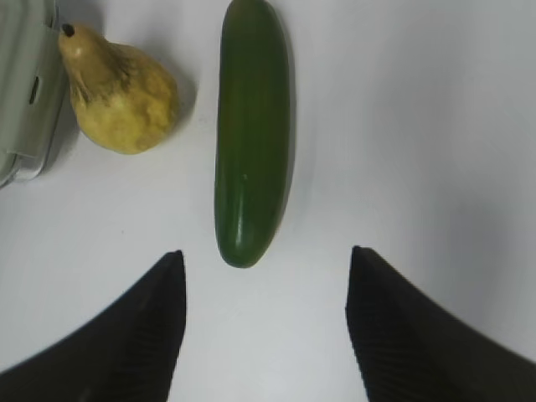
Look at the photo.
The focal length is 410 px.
<question>If a hook dragged the pear near (117, 100) horizontally until it lined up with the picture's centre, would it move right or left?
[A] right
[B] left</question>
<answer>A</answer>
<question>Which way, left or right, would the cucumber near (249, 135) travel in the picture if someone kicked it straight at the pear near (117, 100)?
[A] right
[B] left</question>
<answer>B</answer>
